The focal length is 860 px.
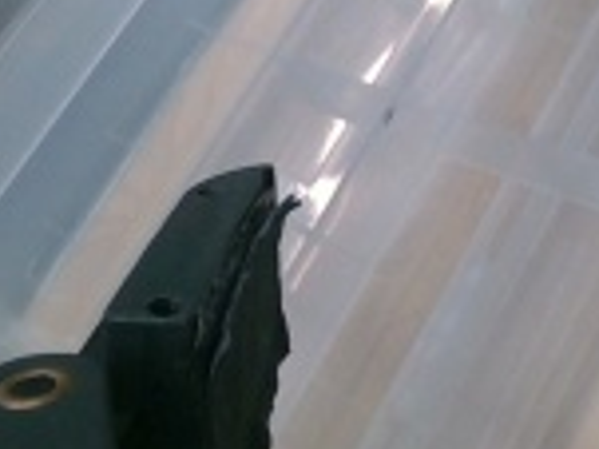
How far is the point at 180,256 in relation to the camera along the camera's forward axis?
0.086 meters

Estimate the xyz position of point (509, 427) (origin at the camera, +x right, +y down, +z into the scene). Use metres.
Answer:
(0.079, 0.076, 0.321)

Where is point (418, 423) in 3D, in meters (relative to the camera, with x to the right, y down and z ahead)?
(0.047, 0.077, 0.338)

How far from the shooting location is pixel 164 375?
7.5 centimetres

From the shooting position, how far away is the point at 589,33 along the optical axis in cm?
38.0

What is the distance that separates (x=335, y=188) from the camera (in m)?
0.402

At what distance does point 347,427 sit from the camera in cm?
35.0

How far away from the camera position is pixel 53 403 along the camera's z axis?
69mm

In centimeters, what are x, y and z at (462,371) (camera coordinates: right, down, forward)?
(6.5, 5.8, 33.9)

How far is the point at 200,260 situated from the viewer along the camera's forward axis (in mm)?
85

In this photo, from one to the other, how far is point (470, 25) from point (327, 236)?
12.5cm

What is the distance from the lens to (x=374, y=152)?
1.319 ft

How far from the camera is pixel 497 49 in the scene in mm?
398
